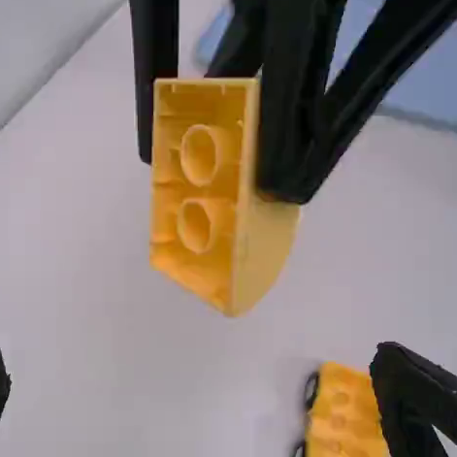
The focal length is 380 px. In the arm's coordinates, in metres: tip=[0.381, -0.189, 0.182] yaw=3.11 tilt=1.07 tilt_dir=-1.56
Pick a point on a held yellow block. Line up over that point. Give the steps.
Held yellow block: pixel (200, 191)
Spot straight below the gripper: (211, 448)
Gap right in the image ~ 0.004 m
Gap up in the image ~ 0.027 m
Image right, in the arm's axes = (cos(yaw), sin(yaw)) = (cos(3.11), sin(3.11)) = (-1.000, 0.032)
Image up, in the arm's axes = (-sin(yaw), cos(yaw)) = (-0.032, -1.000)
Move = gap right * image right + gap up * image up = 0.004 * (-1.000, 0.032) + 0.027 * (-0.032, -1.000) = (-0.005, -0.027) m
New position = tip + move = (0.381, -0.189) + (-0.005, -0.027) = (0.376, -0.216) m
Length of the move = sqrt((-0.005)**2 + (-0.027)**2) = 0.027 m
Lined up before the move (within 0.02 m)? 0.027 >= 0.02, so no
